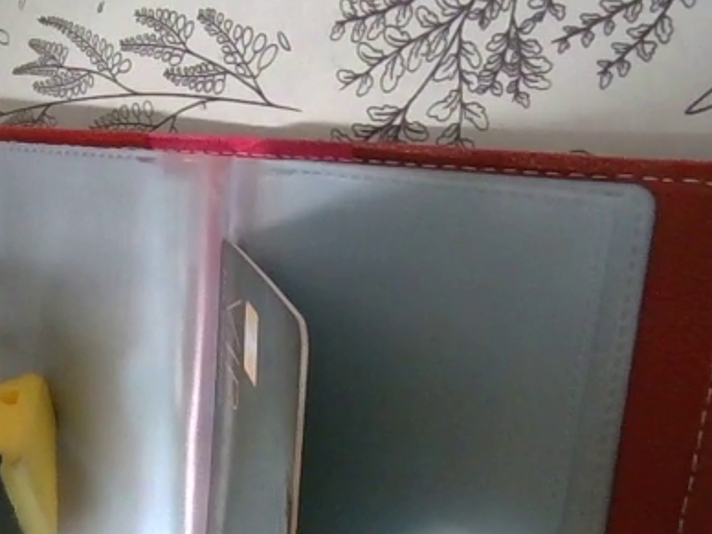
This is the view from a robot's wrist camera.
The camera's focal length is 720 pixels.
The surface at (169,255) nearer to the lens than the surface at (382,156)? Yes or no? -> No.
What's the z-distance of the card holder @ (456,358) from the camera? -> 11.0 cm.
The surface at (77,195) and the surface at (389,303): which is further from the camera? -> The surface at (77,195).
